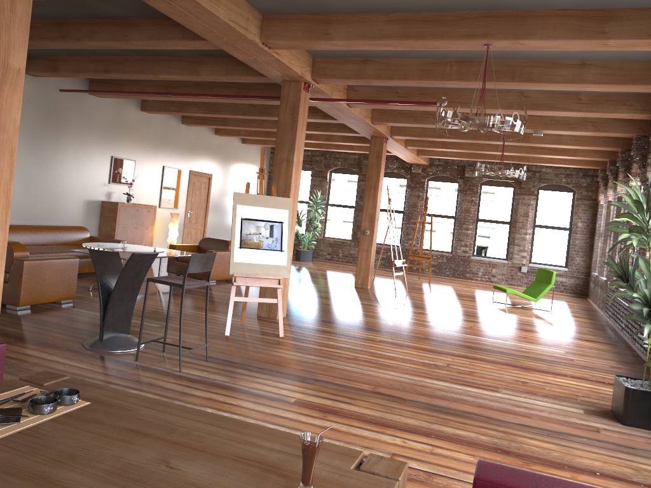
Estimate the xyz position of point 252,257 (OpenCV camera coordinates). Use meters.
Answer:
(-0.83, 0.44, 6.35)

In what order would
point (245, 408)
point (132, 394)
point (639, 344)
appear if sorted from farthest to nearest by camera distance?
point (639, 344) → point (245, 408) → point (132, 394)

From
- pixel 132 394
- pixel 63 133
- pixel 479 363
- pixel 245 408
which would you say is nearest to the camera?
pixel 132 394

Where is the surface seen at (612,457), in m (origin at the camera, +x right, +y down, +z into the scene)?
(1.94, 1.62, 3.81)

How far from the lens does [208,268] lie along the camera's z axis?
16.2ft

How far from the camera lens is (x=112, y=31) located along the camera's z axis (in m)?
6.43

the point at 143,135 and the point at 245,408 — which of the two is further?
the point at 143,135

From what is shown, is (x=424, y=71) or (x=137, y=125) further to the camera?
(x=137, y=125)

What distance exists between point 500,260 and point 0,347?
13846mm

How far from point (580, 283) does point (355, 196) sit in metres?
6.54

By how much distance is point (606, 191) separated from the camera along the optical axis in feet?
41.7

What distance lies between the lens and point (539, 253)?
15.0 metres

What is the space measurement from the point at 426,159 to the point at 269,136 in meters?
4.39

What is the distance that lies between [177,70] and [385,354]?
481 cm

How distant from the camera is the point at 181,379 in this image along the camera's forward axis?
14.6 feet

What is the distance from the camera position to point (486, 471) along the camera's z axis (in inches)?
77.2

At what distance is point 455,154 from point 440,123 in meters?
8.99

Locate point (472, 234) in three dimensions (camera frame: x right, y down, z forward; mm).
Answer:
(4025, 444, 15471)

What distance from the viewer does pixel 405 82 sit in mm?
6849

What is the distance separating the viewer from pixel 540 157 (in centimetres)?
1310

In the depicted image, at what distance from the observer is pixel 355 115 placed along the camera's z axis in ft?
30.2

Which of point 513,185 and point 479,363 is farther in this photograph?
point 513,185

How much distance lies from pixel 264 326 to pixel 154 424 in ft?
15.1
